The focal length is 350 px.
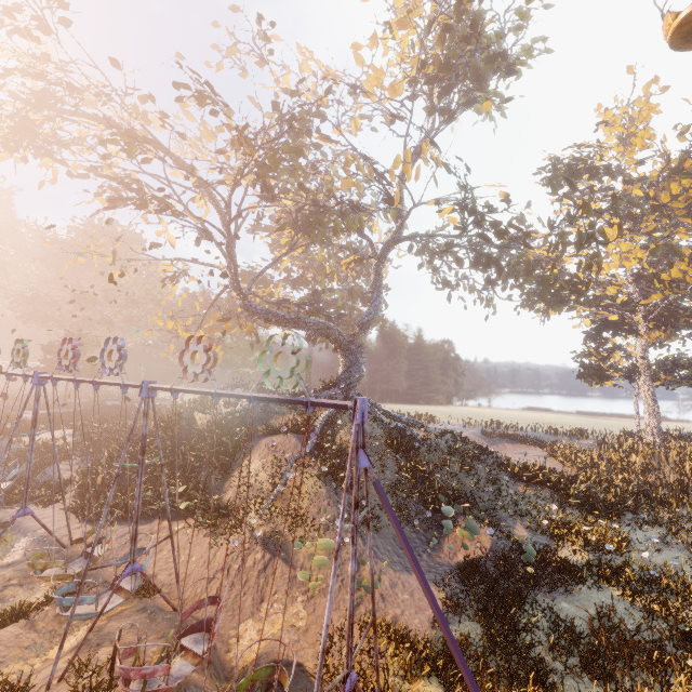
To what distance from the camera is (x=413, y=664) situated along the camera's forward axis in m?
7.88

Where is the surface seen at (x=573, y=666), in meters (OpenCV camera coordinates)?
(5.40, 7.61, 8.21)

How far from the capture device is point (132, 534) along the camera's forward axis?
8.48m

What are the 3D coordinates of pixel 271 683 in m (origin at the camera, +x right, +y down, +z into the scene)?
(-1.61, 7.32, 7.50)

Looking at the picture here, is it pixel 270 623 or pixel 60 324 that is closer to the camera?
pixel 270 623

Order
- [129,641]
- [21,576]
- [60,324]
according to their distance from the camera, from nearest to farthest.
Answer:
[129,641] < [21,576] < [60,324]

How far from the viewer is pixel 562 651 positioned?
8.90 metres

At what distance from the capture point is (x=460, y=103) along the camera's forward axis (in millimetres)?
25906

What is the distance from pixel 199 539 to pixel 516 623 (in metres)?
11.1

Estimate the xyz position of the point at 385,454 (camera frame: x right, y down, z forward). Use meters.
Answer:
(2.06, 5.66, 18.03)

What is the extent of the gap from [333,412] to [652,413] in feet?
97.0

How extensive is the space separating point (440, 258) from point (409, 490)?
66.8ft

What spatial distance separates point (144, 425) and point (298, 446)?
9315mm

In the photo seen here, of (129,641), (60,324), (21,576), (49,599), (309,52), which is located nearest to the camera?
(129,641)

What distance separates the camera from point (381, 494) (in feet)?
18.4

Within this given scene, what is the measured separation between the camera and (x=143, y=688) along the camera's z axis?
6.59 metres

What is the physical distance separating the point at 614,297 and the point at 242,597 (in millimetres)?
43125

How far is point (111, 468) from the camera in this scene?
17484mm

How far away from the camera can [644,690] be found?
7.16 metres

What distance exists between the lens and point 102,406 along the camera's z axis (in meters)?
42.1

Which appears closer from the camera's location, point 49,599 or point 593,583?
point 49,599

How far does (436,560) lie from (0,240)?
96060 millimetres
